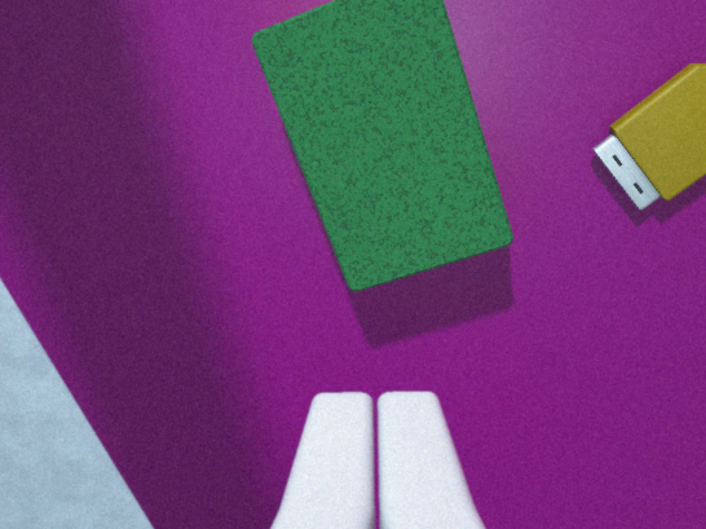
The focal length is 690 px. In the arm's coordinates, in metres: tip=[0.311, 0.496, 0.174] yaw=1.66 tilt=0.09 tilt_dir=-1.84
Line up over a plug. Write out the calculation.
Plug: at (678, 135)
Going straight down, the gripper lands at: (409, 183)
Error right in the image ≈ 0.094 m
Error up in the image ≈ 0.013 m
Image right, in the arm's axes = (cos(yaw), sin(yaw)) = (cos(1.66), sin(1.66)) = (-0.089, 0.996)
Image up, in the arm's axes = (-sin(yaw), cos(yaw)) = (-0.996, -0.089)
Move = error right × image right + error up × image up = 0.094 × (-0.089, 0.996) + 0.013 × (-0.996, -0.089) = (-0.021, 0.092) m
New position = tip + move = (0.311, 0.496) + (-0.021, 0.092) = (0.290, 0.588) m
Distance to move = √((-0.021)² + 0.092²) = 0.094 m
Lined up before moving (within 0.02 m)? 0.094 ≥ 0.02, so no
